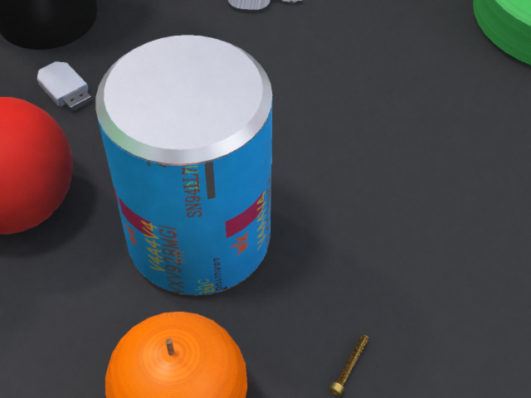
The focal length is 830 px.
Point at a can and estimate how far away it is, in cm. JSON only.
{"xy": [190, 160], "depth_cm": 32.5}
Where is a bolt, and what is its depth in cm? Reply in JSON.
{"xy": [348, 367], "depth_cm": 38.3}
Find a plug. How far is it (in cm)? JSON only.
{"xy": [64, 85], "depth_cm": 48.7}
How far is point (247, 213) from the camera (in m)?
0.370
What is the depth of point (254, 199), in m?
0.368
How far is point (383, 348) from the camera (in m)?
0.394
